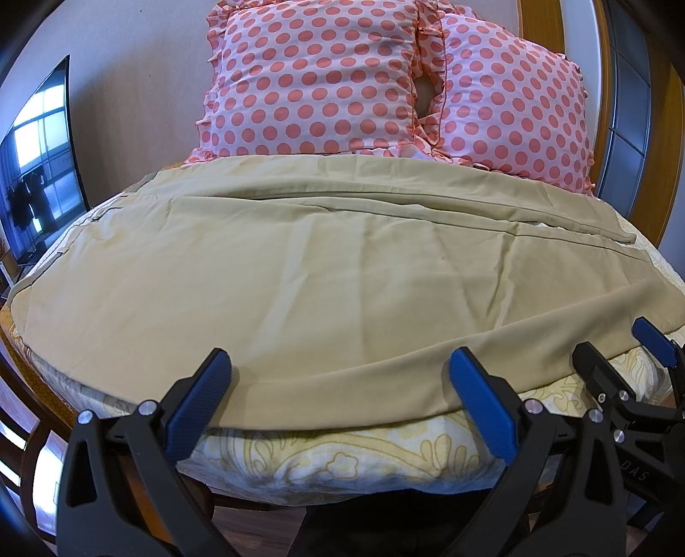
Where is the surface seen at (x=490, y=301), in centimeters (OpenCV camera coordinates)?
(9.1, 1.3, 14.4)

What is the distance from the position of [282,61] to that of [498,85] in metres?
0.42

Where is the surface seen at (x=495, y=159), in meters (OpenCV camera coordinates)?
(0.294, -0.232, 0.403)

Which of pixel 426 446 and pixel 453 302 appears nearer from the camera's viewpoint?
pixel 426 446

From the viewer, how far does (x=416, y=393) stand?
9.9 cm

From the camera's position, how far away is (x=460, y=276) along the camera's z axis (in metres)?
0.16

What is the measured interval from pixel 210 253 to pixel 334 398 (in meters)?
0.15

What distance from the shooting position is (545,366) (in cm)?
10.2

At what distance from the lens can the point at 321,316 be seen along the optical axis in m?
0.14

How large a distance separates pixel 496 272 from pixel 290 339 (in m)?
0.15

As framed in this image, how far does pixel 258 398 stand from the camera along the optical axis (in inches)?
3.78

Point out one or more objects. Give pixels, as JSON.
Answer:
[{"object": "dark TV screen", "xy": [39, 172]}]

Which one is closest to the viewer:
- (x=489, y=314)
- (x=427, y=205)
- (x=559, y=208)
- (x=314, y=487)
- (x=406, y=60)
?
(x=314, y=487)

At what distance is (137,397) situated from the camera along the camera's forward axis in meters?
0.09

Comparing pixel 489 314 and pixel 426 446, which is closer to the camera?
pixel 426 446

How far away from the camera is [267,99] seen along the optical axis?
394mm

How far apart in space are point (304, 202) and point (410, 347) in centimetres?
17.2

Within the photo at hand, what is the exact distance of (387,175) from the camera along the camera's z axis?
1.092 feet
